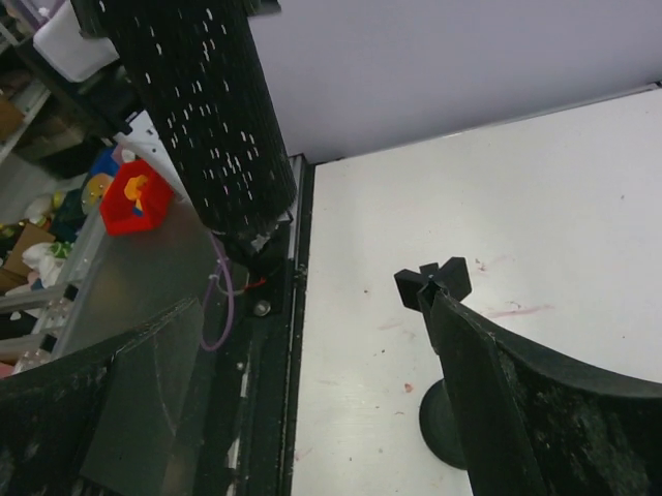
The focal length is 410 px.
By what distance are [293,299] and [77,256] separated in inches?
23.39

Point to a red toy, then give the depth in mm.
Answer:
(132, 197), 931 mm

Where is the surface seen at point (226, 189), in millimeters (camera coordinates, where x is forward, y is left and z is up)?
(132, 35, 20)

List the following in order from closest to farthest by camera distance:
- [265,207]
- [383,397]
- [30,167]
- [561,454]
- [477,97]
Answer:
1. [561,454]
2. [265,207]
3. [383,397]
4. [477,97]
5. [30,167]

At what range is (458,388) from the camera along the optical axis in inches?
4.66

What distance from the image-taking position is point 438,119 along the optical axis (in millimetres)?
817

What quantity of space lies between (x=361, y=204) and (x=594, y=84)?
0.491 metres

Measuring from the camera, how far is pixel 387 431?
0.518 metres

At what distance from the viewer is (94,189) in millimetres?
2201

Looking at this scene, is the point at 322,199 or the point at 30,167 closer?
the point at 322,199

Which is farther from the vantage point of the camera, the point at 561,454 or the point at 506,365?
the point at 506,365

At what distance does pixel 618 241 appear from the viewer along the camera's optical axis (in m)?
0.565

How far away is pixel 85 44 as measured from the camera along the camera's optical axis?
1.221 feet

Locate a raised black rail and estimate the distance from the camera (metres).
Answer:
(291, 342), 0.641 metres

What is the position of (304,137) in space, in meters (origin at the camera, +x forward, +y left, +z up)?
(0.861, 0.062, 0.238)

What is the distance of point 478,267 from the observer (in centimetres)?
61.0

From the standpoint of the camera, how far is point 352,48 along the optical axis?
70.8cm

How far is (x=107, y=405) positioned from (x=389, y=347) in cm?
52.5

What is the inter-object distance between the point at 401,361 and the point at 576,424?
52.3 centimetres

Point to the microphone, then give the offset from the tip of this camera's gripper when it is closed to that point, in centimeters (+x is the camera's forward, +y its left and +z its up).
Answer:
(445, 424), offset (34.5, -14.2, -19.3)
